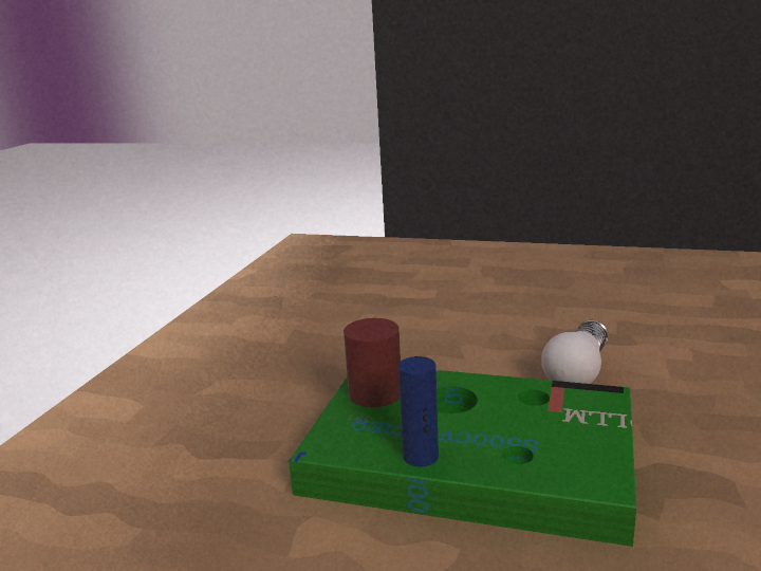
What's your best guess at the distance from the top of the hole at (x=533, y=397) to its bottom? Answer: 0.2 inches
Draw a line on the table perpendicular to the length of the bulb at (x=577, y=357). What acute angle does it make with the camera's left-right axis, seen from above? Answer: 35°
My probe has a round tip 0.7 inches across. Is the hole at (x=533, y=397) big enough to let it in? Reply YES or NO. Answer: NO
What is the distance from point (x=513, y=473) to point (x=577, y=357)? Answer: 3.0 inches
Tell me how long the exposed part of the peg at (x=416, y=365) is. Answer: 1.3 inches
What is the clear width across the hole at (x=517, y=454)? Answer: 0.4 inches
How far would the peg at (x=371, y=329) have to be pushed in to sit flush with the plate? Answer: 1.1 inches
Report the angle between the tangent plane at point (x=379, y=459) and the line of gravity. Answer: 90°
